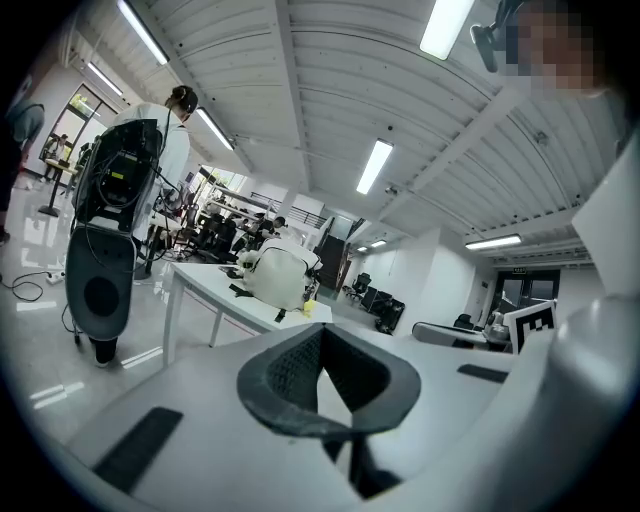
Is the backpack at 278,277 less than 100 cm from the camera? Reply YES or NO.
YES

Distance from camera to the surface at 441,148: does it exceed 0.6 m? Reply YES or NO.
YES

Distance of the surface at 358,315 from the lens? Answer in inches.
Approximately 151.4 in

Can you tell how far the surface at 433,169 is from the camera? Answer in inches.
Approximately 63.8 in

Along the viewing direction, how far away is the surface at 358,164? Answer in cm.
Approximately 244.1 cm

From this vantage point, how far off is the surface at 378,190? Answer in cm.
Approximately 294.6 cm

